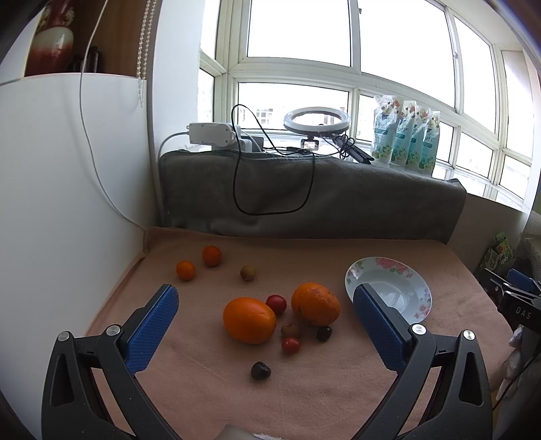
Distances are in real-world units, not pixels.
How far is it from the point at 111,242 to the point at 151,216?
5.96 inches

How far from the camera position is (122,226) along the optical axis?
0.34 m

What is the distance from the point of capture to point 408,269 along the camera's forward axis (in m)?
0.35

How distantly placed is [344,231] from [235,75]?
1.01 meters

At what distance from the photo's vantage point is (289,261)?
0.42 metres

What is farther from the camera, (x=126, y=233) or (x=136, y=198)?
(x=136, y=198)

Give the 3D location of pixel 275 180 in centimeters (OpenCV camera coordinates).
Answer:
(1.8, -8.9, 40.8)

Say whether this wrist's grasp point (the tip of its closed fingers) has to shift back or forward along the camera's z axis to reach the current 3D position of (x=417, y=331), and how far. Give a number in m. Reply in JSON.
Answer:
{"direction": "back", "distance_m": 0.072}

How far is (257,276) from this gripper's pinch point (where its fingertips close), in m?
0.26

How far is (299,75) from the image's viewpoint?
0.90 meters

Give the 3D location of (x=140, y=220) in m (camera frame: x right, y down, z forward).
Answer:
(-0.279, -0.010, 0.401)

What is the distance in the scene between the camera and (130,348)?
0.06 m

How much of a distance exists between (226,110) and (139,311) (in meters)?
1.15

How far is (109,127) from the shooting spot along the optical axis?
25.1 cm

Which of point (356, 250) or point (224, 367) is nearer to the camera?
point (224, 367)

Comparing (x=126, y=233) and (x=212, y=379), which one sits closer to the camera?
(x=212, y=379)

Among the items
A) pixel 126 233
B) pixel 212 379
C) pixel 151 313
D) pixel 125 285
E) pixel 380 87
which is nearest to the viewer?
pixel 151 313

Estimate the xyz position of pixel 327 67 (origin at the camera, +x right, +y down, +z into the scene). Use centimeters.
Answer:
(33.2, -86.6, 86.5)

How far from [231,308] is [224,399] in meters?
0.13

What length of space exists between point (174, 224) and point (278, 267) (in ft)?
0.86

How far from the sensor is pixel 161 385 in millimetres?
180

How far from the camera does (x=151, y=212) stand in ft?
1.46

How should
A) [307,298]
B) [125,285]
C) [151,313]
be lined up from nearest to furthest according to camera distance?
1. [151,313]
2. [307,298]
3. [125,285]

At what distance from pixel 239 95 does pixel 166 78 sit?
74.9 centimetres

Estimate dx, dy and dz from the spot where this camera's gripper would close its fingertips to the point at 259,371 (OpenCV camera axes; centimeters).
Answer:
(-0.9, 14.2, 7.6)

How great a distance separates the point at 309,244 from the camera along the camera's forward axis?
18.43 inches

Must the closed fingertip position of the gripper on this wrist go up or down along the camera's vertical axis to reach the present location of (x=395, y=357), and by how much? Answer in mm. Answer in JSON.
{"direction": "down", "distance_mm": 17}
